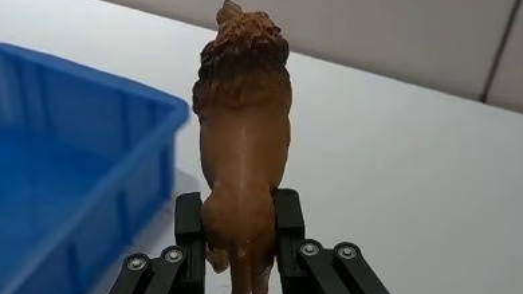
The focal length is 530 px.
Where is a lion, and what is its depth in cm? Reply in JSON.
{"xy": [242, 114], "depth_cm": 16.5}
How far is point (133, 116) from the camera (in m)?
0.370
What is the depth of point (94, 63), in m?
0.527
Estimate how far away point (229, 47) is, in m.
0.169
